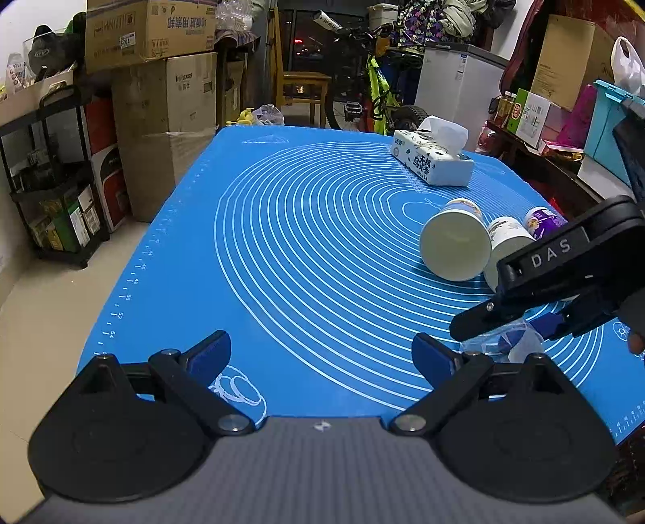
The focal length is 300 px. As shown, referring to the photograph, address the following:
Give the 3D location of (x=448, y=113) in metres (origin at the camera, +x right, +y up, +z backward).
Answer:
(0.696, 0.833, -1.424)

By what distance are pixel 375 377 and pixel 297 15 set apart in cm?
332.3

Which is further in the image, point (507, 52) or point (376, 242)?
point (507, 52)

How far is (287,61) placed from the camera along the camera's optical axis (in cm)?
260.6

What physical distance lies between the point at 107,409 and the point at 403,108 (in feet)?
3.654

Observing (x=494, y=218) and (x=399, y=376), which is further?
(x=494, y=218)

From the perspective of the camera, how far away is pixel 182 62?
740 millimetres

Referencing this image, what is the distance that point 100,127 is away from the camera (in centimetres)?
74.5

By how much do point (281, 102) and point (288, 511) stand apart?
2168mm

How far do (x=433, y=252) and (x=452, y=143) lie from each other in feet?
0.860

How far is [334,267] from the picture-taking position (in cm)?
27.9

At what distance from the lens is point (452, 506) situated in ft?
0.112

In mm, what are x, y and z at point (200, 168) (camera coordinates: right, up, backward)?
(-187, 145, -415)

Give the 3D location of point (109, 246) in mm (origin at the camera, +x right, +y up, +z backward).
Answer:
(-811, 66, -929)

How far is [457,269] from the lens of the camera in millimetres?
269

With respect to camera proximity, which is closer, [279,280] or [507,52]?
[279,280]

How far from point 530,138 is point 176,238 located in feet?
4.162

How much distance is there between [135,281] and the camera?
9.14 inches

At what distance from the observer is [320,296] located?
0.816 feet

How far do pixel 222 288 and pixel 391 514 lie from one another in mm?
228

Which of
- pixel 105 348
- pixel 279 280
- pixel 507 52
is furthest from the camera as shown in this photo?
pixel 507 52

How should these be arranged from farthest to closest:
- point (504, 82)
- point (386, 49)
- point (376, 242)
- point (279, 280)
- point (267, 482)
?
point (386, 49) > point (504, 82) > point (376, 242) > point (279, 280) > point (267, 482)

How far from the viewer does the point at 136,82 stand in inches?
27.30
